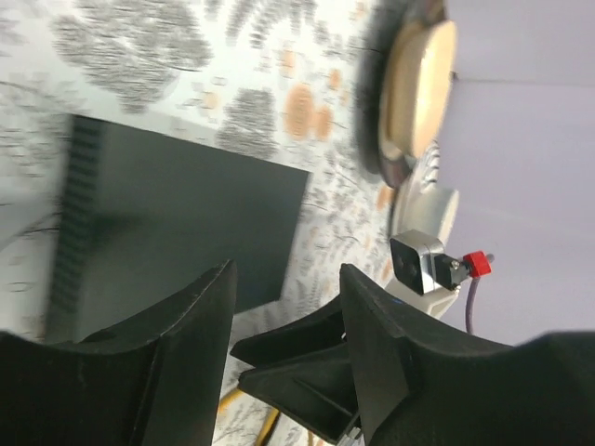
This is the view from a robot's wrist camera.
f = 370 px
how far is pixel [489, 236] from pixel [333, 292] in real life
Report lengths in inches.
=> approx 16.1 in
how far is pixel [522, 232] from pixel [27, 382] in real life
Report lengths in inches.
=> approx 30.2 in
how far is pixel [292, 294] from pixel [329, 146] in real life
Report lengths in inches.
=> approx 5.6 in
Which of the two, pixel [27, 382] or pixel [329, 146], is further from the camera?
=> Pixel [329, 146] is the farther one.
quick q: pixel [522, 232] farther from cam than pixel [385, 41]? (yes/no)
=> yes
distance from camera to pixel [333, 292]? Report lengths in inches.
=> That's 17.5 in.
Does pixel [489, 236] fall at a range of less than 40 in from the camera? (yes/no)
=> yes
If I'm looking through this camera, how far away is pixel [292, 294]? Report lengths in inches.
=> Roughly 13.8 in from the viewpoint.
